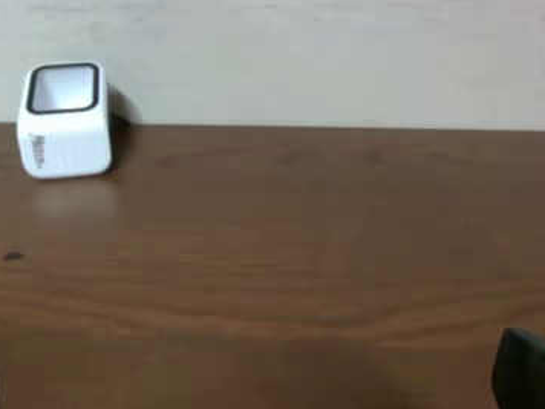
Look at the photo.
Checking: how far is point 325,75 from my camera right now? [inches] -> 22.7 inches
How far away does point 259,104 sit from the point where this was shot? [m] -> 0.597 meters
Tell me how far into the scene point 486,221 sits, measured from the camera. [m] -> 0.444 meters
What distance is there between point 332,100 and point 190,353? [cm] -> 37.5 centimeters
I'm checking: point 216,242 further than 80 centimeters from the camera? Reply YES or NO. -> NO
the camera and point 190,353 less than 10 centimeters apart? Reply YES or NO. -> NO
